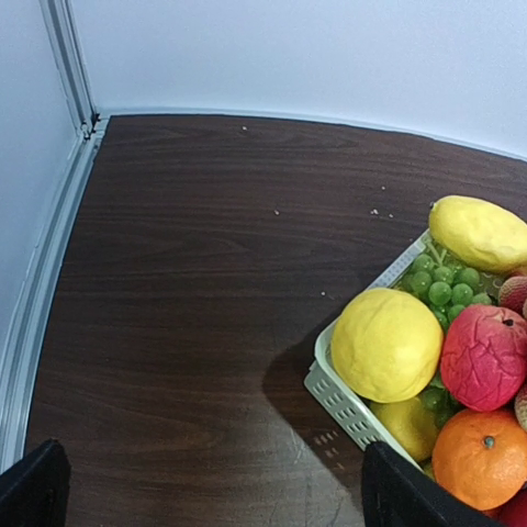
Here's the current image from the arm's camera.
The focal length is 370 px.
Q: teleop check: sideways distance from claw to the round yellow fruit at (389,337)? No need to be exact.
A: right 10cm
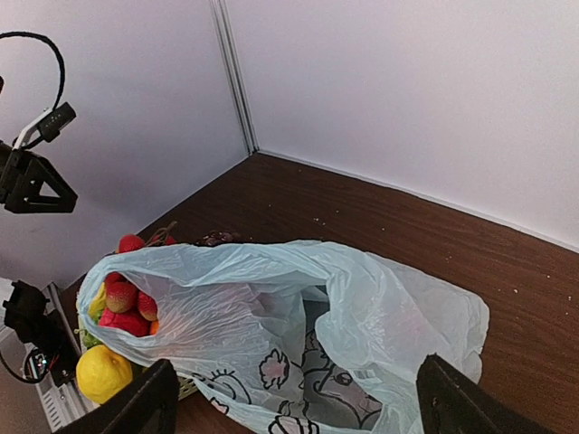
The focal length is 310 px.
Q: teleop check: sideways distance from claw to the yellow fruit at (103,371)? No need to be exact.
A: left 23cm
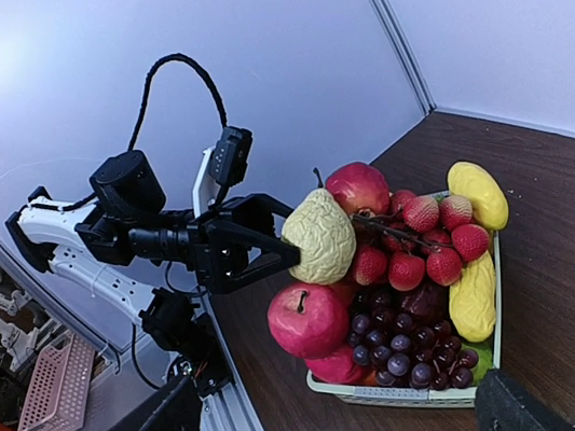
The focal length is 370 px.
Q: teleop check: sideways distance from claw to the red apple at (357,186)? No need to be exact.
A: right 2cm
